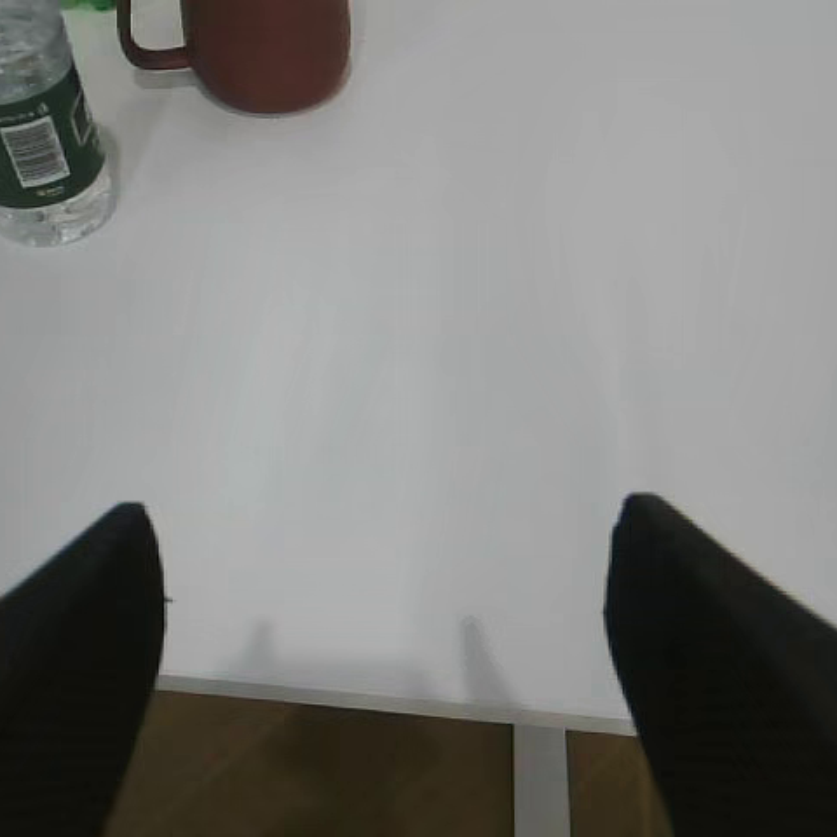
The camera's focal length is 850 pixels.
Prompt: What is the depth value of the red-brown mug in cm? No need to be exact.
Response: From the viewpoint of this photo, the red-brown mug is 37 cm away.

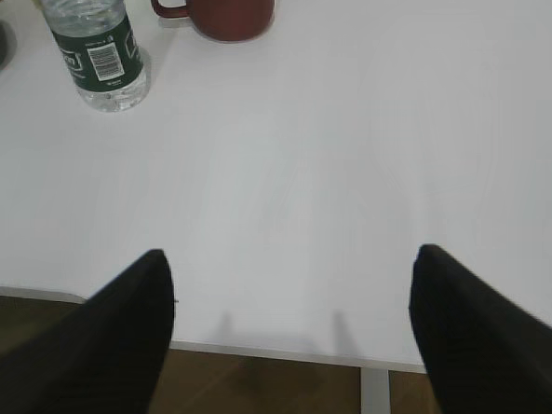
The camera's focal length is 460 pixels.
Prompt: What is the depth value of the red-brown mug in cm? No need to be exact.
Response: From the viewpoint of this photo, the red-brown mug is 37 cm away.

